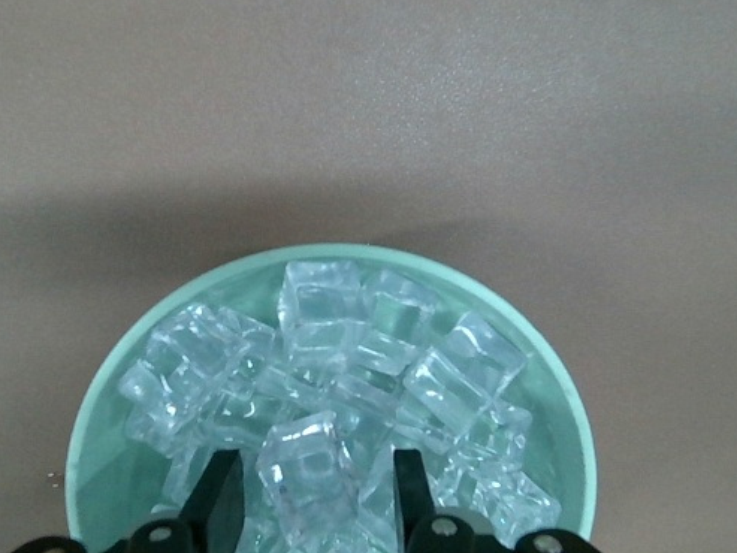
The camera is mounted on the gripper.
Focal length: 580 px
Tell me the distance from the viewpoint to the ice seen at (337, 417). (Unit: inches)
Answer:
6.4 in.
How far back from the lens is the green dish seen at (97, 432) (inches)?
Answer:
5.7 in.
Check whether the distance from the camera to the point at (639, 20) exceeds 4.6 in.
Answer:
Yes.
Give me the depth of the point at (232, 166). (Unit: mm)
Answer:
181 mm.
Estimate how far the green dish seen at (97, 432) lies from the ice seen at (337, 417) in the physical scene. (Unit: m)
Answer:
0.063 m.
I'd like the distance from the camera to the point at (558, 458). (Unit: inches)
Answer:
6.3 in.
